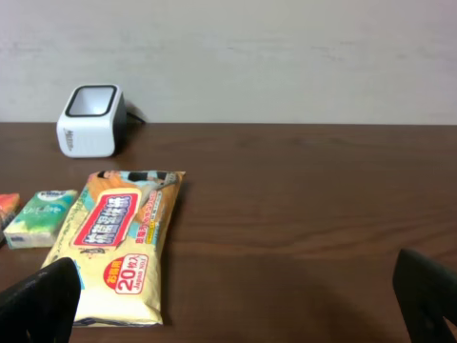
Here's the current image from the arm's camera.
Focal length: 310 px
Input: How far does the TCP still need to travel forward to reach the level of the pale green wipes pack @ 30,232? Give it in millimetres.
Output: Approximately 184 mm.
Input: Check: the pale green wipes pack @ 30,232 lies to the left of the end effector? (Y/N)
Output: Y.
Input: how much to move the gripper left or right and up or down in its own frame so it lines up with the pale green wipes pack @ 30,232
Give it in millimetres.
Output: Left by 205 mm, then down by 117 mm.
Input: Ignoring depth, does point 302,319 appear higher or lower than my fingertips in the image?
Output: Lower.
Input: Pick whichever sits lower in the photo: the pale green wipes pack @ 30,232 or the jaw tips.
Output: The jaw tips.
